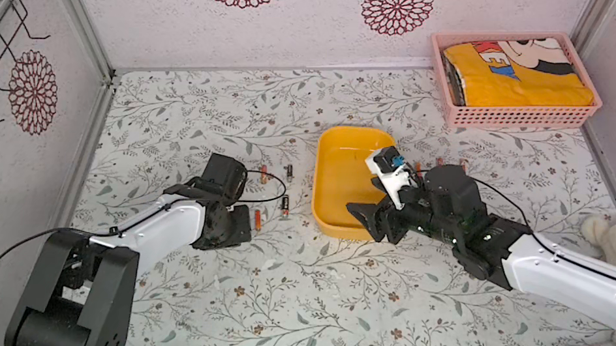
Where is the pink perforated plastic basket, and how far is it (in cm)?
(489, 80), 109.0 cm
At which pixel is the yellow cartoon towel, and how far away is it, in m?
(519, 72), 1.138 m
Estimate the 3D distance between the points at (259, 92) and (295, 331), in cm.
57.4
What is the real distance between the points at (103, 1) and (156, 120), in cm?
30.0
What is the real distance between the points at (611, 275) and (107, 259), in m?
0.513
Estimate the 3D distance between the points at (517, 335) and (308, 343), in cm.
36.1
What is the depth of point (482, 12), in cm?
117.3
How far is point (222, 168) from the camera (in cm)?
76.0
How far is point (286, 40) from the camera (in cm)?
122.6
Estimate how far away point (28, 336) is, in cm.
45.1
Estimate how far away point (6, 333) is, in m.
0.455
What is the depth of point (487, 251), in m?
0.611
